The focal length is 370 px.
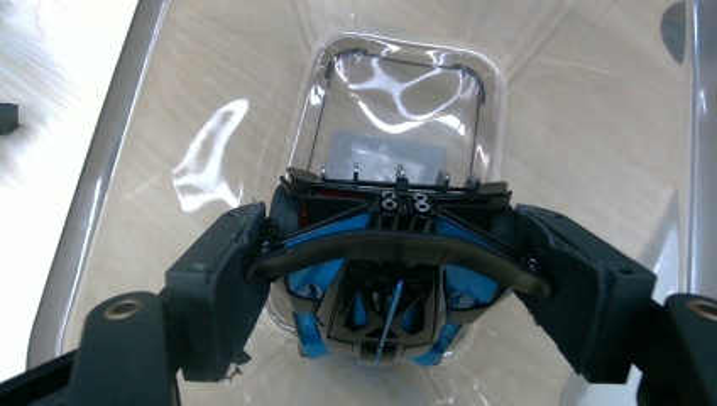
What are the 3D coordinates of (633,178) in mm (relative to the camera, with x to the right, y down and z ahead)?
(170, -15, 226)

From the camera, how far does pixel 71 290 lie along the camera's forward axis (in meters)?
0.218

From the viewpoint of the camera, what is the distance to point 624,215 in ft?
0.726

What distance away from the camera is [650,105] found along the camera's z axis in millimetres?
234

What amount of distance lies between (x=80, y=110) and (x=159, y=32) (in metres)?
0.074

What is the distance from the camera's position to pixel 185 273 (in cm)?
6.5

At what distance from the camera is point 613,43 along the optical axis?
0.243m

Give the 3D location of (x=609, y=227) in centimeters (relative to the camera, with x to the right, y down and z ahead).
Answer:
(15.2, 1.5, 22.0)

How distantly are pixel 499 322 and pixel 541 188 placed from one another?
8.5 cm

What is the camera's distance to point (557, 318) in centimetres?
7.7

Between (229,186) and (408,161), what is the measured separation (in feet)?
0.369

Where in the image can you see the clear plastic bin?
[405,158]

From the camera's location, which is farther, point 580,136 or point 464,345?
point 580,136

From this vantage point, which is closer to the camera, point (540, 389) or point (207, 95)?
point (540, 389)

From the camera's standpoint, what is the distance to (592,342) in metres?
0.067

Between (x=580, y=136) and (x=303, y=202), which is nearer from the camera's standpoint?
(x=303, y=202)

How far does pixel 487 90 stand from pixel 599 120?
0.240 ft

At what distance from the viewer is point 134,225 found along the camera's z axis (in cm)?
22.6
